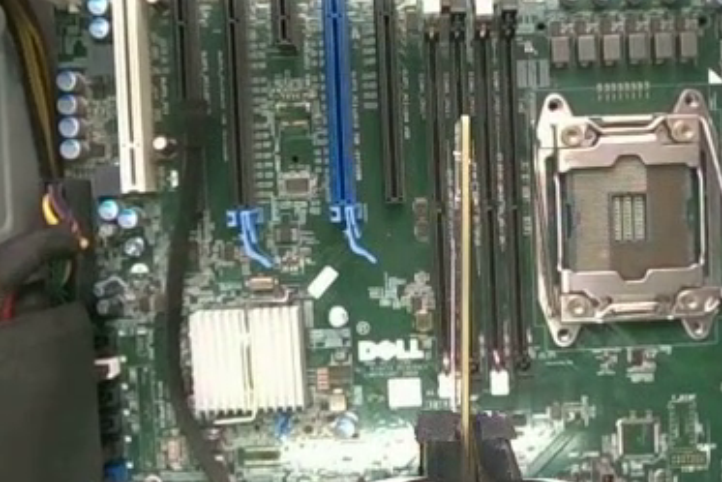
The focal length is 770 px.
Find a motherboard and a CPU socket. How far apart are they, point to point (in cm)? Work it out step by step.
Motherboard: pixel (560, 14), depth ≈ 31.2 cm
CPU socket: pixel (630, 227), depth ≈ 31.3 cm
Difference in the image plane ≈ 9.2 cm
Depth difference = 31.3 − 31.2 = 0.1 cm
Distance = √(difference in the image plane² + depth difference²) = √(9.2² + 0.1²) = 9.2 cm
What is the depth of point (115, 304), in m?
0.314
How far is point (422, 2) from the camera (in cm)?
31.1
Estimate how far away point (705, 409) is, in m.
0.319
